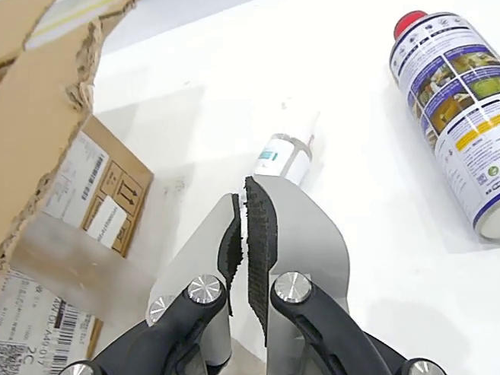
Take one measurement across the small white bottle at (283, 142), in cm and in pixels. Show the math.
Physical span ≈ 3.6 cm
Edges: (268, 139), (311, 149)
Span in pixels = √((311 − 268)² + (149 − 139)²) = 44 px
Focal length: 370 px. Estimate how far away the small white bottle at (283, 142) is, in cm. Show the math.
Distance = focal length × physical span ÷ span in pixels = 370 × 3.6 ÷ 44 = 30.3 cm
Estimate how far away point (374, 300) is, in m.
0.23
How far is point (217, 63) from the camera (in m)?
0.46
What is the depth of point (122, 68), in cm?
55.5
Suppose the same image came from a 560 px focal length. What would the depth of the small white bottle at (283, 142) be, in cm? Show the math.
Distance = focal length × physical span ÷ span in pixels = 560 × 3.6 ÷ 44 = 45.8 cm
